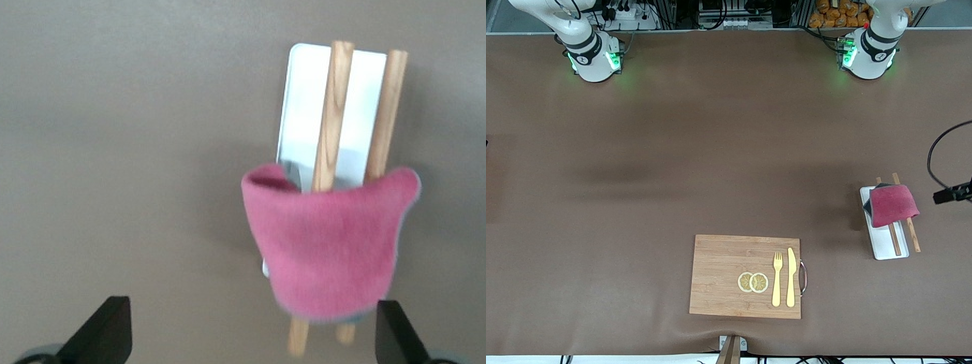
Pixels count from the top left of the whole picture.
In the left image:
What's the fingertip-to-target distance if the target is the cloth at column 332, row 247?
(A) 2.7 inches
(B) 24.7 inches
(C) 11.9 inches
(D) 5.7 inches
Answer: D
